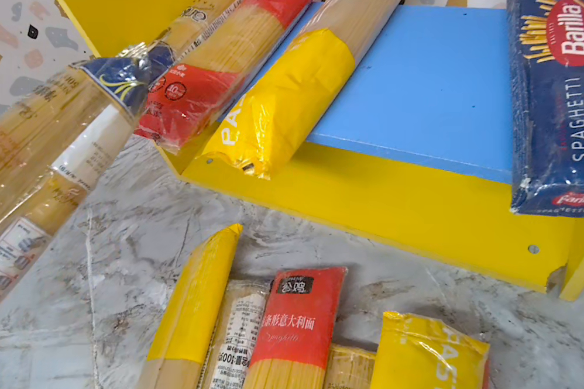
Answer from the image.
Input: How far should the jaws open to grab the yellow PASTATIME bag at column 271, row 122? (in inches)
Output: about 2.3 inches
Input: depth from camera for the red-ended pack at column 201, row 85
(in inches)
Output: about 15.0 inches
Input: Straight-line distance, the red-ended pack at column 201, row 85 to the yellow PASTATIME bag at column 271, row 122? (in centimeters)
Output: about 10.5 centimeters
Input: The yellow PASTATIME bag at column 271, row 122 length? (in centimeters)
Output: about 15.0 centimeters
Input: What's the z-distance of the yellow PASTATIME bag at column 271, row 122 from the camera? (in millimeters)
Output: about 323 millimeters
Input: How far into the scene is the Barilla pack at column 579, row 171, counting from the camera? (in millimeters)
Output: about 228 millimeters
